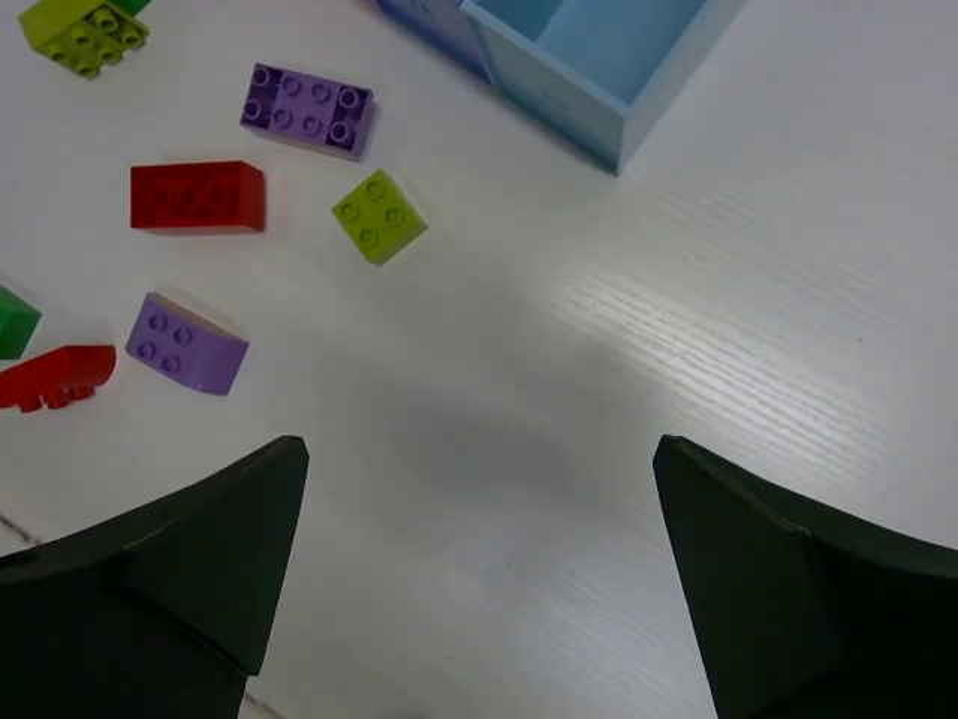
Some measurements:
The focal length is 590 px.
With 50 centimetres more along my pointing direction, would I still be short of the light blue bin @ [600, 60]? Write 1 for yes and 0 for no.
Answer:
0
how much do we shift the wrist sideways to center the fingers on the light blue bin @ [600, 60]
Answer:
Approximately 5.6 centimetres right.
